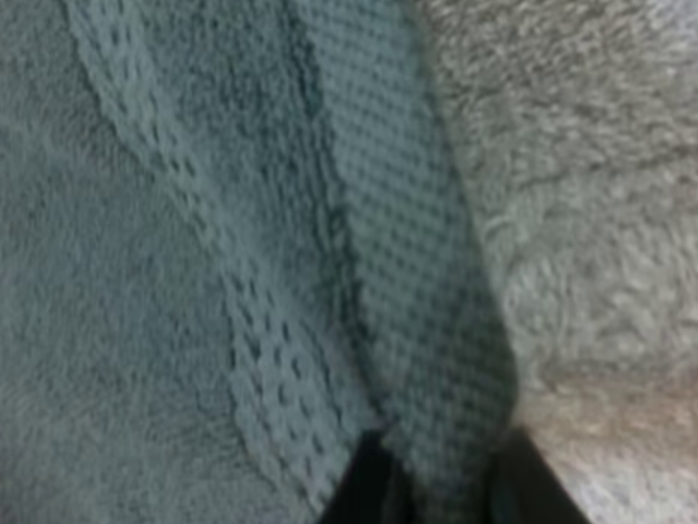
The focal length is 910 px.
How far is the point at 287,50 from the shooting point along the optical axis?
0.119 metres

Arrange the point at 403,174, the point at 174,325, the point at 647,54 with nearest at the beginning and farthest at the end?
the point at 403,174
the point at 647,54
the point at 174,325

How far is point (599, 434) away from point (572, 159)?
45 mm

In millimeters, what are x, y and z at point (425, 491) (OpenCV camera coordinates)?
(7, 20, 81)

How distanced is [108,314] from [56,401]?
1.21 inches

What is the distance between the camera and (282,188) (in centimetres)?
12.3

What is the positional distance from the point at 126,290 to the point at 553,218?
2.91 inches

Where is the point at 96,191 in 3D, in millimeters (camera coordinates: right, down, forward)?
(-43, -12, 158)

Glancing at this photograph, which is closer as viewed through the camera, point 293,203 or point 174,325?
point 293,203

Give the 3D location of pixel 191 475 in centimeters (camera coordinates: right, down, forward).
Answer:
(-2.8, 3.8, 16.4)

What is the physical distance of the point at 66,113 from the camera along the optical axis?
15.7 cm

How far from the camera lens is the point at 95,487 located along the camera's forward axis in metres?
0.188

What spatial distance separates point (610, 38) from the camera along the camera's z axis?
12.7 cm

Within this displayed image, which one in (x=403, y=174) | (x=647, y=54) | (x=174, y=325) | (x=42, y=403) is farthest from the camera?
(x=42, y=403)

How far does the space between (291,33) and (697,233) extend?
63mm

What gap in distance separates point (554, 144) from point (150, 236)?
6.7 cm

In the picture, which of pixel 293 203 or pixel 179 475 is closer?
pixel 293 203

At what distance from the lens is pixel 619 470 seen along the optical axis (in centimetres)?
14.6

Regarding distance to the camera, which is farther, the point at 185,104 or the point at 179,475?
the point at 179,475

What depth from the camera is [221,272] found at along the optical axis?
140 millimetres

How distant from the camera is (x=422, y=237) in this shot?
0.097m

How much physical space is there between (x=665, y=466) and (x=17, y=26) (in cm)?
12.9

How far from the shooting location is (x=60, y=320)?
6.95 inches
